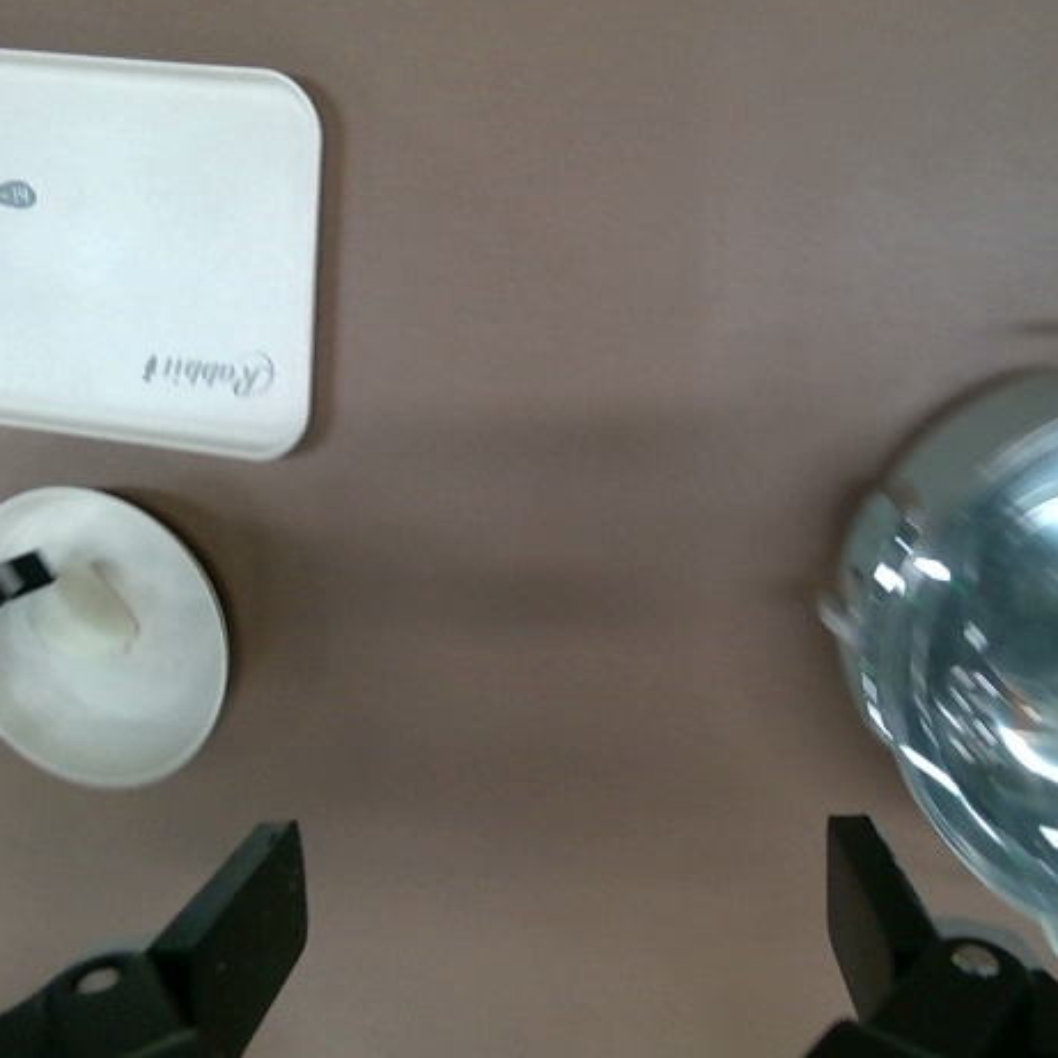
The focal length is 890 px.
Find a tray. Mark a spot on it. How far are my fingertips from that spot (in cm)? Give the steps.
Where the fingertips would meet: pixel (566, 834), depth ≈ 16.4 cm
Tray: pixel (102, 221), depth ≈ 52.8 cm
Ahead = object depth − fingertip depth = 52.8 − 16.4 = 36.4 cm
Right of the fingertips ≈ -30.3 cm
Down from the fingertips ≈ -23.3 cm
Distance = √(ahead² + right² + down²) = √(36.4² + (-30.3)² + (-23.3)²) = 52.8 cm
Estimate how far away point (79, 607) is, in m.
0.58
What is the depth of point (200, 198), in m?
0.52
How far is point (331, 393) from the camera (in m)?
0.53
